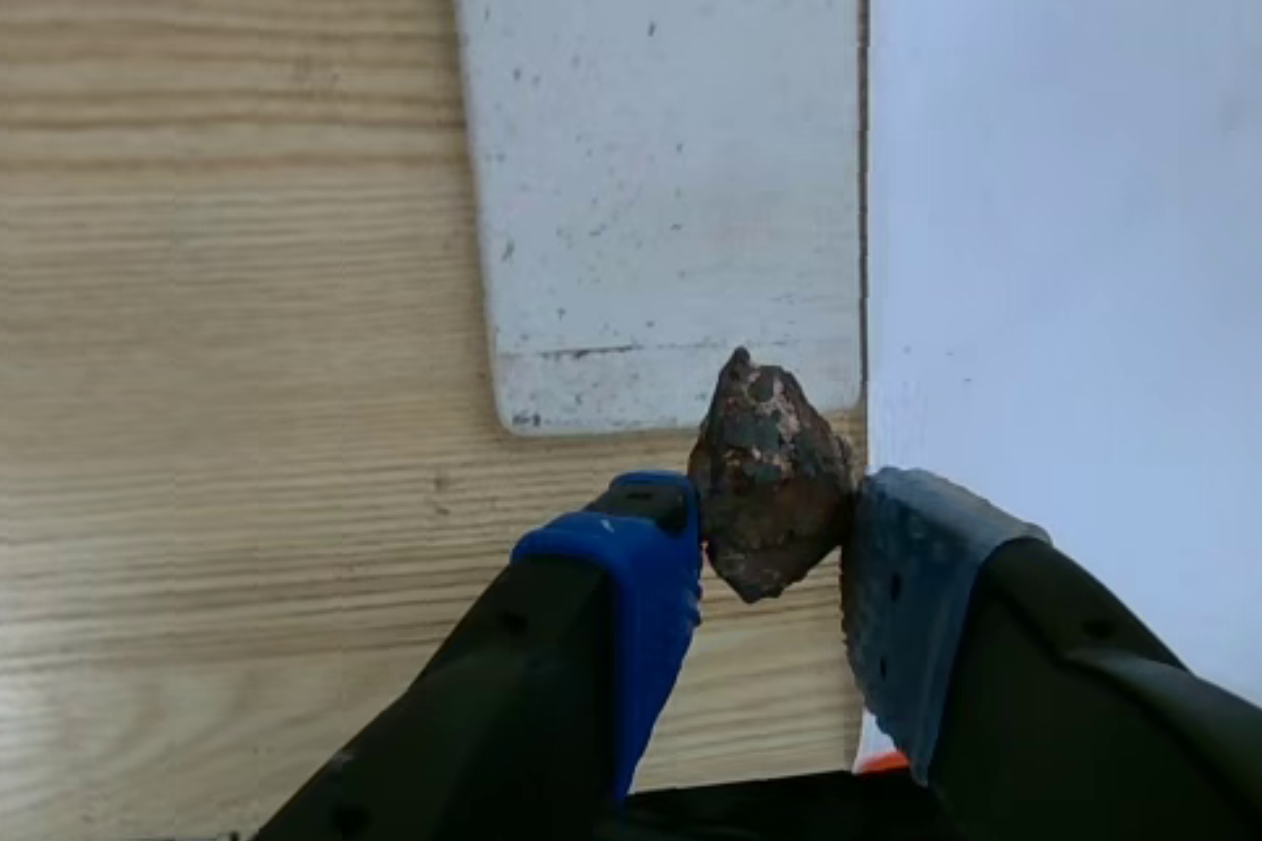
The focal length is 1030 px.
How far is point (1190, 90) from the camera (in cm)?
17.7
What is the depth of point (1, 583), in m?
0.173
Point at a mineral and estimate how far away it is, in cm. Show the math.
Position in the image: (769, 476)
Edge pixels: (706, 414), (823, 558)
Span in pixels = sqrt((823 - 706)^2 + (558 - 414)^2) = 186 px
True span ≈ 2.5 cm
Distance from the camera = focal length * true span / span in pixels = 1030 * 2.5 / 186 = 13.8 cm
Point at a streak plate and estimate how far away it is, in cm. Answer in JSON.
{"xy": [664, 171], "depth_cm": 15.8}
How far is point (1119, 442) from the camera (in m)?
0.198
